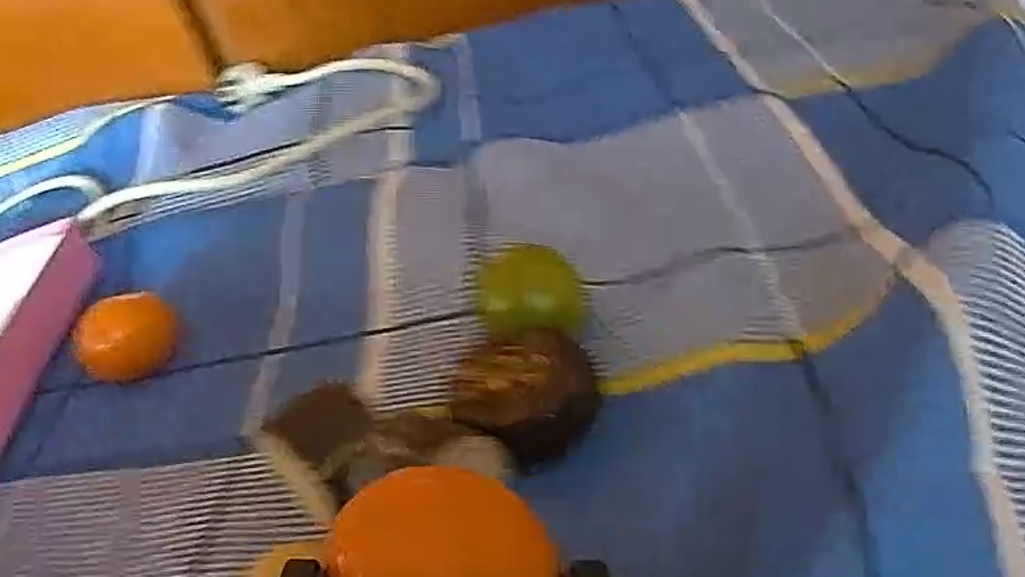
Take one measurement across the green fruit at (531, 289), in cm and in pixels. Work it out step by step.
Physical size ≈ 3.2 cm
Opposite edges: (473, 291), (582, 289)
Size in the image = √((582 - 473)² + (291 - 289)²) = 109 px
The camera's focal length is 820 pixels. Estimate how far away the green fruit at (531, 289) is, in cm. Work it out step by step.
Depth = focal length × physical size / size in the image = 820 × 3.2 / 109 = 24.1 cm
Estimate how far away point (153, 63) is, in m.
0.49
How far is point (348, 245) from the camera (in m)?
0.32
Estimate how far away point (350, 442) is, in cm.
19.9
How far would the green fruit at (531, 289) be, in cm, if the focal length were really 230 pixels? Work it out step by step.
Depth = focal length × physical size / size in the image = 230 × 3.2 / 109 = 6.8 cm
